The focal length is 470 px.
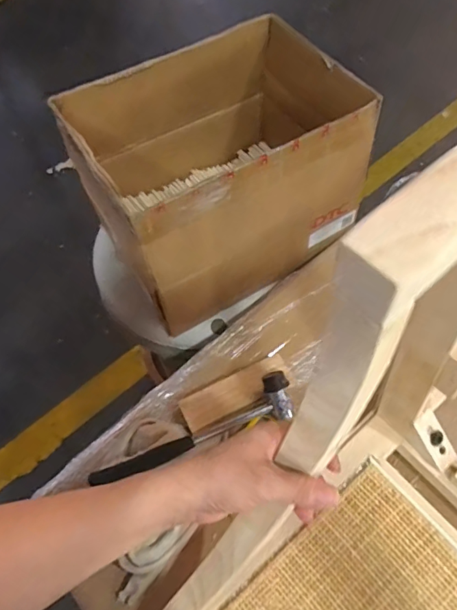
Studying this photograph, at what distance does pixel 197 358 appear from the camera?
0.724 m

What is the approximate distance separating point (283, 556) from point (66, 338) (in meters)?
1.209

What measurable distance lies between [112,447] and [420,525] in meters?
0.400

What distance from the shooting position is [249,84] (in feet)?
2.822

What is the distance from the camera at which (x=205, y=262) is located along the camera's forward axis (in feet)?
2.275

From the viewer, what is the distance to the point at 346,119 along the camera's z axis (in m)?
0.628

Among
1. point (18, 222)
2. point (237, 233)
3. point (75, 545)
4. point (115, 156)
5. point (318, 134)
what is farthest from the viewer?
point (18, 222)

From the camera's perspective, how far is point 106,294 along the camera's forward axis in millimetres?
915

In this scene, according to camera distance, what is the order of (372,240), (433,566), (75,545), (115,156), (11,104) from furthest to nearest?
1. (11,104)
2. (115,156)
3. (433,566)
4. (75,545)
5. (372,240)

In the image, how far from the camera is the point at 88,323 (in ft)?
5.216

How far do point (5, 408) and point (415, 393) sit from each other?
1.357 m

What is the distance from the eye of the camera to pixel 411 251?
0.228 metres

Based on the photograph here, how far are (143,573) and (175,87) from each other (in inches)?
27.86

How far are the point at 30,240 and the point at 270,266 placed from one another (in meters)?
1.368

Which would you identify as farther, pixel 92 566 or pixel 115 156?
pixel 115 156

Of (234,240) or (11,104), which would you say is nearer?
(234,240)

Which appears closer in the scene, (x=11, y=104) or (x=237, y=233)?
(x=237, y=233)

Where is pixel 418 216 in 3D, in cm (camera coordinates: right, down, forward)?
(9.7, -4.5, 23.9)

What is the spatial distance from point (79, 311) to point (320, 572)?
126.8 cm

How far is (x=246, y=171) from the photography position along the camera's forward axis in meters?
0.610

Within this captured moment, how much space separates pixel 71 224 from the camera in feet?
6.063

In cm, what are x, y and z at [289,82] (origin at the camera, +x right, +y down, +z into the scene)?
(10.5, -38.1, 80.3)

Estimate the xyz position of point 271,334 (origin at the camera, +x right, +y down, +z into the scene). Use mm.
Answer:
(67, 46, 729)
